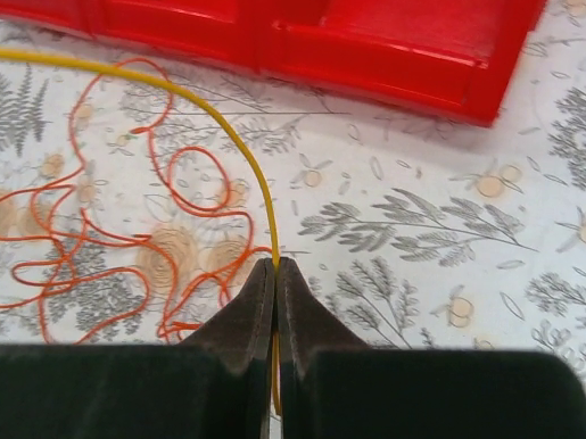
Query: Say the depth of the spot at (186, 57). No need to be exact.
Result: ~26 cm
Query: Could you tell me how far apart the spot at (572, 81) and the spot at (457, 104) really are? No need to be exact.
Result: ~7 cm
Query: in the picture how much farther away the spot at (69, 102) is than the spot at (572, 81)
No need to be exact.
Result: ~9 cm
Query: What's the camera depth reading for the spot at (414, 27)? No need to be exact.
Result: ~24 cm
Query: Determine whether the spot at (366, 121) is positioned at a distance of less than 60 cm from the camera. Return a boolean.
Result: true
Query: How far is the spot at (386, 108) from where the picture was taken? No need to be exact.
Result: ~24 cm
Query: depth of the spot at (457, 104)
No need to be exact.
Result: ~20 cm
